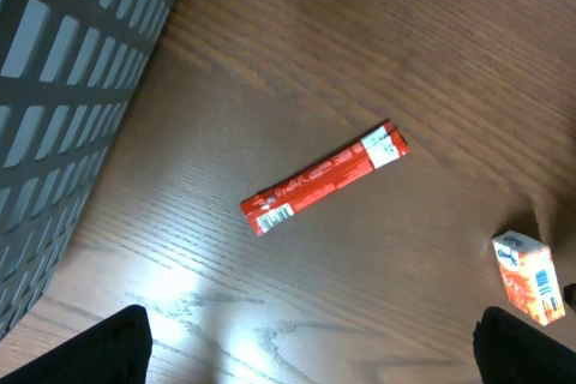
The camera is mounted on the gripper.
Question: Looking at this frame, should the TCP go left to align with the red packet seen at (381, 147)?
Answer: No

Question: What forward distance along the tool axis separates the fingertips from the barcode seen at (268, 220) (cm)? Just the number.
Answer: 23.7

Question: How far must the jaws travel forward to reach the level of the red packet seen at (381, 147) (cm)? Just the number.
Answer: 26.4

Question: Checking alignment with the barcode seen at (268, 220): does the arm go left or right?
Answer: left

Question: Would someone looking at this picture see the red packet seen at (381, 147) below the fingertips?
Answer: No

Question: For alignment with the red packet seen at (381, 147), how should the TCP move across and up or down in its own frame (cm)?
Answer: 6.4 right, 4.9 down

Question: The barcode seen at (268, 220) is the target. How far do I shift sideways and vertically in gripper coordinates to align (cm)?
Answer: 3.8 left, 11.0 down

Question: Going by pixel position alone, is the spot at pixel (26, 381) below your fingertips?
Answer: Yes

